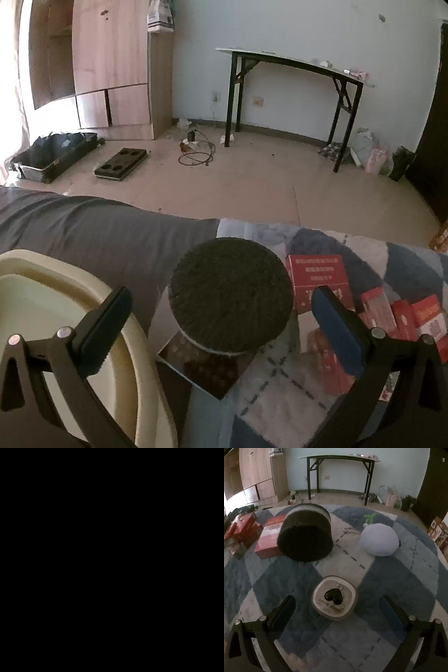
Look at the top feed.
Range to the black folding table at (294, 65)? -> approx. 110.5 cm
Farther one, the surface at (211, 241) or the surface at (131, 253)? -> the surface at (131, 253)
What's the distance from my viewpoint to the surface at (343, 277)? -> approx. 16.9 cm
The surface at (278, 98) is further than the surface at (318, 378) by how much? -> approx. 141.5 cm
From the camera, how far is the surface at (269, 405)? -> approx. 11.7 cm
What is the distance between the camera and the surface at (126, 215)? -> approx. 24.5 cm
Quick check: how far is the black folding table at (294, 65) from the surface at (211, 241)? -> approx. 156.1 cm
